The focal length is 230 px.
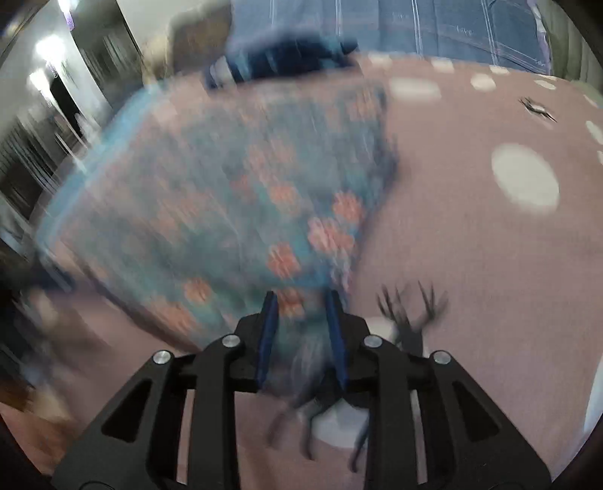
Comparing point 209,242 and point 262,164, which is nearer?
point 209,242

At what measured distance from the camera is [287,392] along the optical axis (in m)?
0.098

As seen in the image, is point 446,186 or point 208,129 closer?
point 446,186

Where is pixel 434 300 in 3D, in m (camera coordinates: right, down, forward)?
(0.071, 0.032, 0.106)

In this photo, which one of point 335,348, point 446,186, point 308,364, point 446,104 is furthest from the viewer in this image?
point 446,104

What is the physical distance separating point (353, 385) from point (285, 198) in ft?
0.418

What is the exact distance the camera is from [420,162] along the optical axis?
0.157 m

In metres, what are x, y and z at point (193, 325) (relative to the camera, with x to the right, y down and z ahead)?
(-0.065, 0.051, 0.121)

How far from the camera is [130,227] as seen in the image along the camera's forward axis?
7.58 inches

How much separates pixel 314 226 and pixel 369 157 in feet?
0.253

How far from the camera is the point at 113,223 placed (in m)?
0.209

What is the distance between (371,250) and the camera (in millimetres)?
131

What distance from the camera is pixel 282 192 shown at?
16.6 centimetres

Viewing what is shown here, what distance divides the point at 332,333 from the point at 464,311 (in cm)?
7.4

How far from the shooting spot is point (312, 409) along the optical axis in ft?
0.306

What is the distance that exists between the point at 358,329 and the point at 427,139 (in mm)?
174

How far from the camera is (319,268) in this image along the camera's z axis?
0.400 ft
